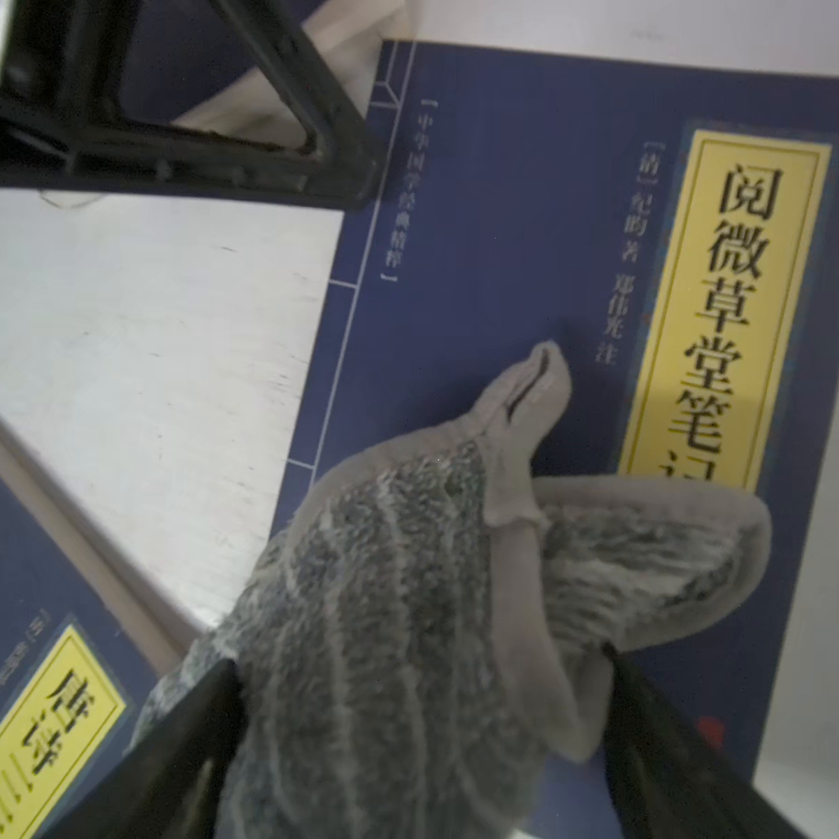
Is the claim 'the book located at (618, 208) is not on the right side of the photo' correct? no
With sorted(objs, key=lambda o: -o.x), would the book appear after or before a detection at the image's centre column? before
